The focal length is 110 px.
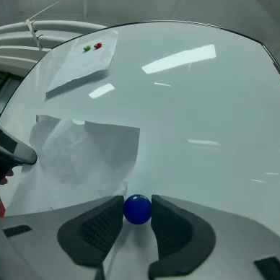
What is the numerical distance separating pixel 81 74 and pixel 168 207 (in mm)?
296

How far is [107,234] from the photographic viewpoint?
0.240 feet

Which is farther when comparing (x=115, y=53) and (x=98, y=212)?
(x=115, y=53)

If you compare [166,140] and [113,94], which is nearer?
[166,140]

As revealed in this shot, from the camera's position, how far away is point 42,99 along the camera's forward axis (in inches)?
9.46

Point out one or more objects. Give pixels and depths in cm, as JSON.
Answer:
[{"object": "blue magnet", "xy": [137, 208], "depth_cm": 10.0}]

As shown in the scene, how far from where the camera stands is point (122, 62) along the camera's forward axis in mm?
217

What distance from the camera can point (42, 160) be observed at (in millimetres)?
153

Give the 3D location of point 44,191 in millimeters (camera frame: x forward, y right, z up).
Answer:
(136, -159, -85)

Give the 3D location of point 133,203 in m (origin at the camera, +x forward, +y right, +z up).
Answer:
(0.102, -0.006, -0.064)

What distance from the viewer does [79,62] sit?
260 mm

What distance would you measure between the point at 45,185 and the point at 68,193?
0.06 metres

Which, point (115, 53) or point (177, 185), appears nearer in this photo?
point (177, 185)

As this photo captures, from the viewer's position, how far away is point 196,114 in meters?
0.14

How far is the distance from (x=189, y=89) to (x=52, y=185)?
0.27m

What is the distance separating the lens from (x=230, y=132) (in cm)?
12.1

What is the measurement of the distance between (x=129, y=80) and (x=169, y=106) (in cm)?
9.4

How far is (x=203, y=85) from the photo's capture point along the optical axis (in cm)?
15.5
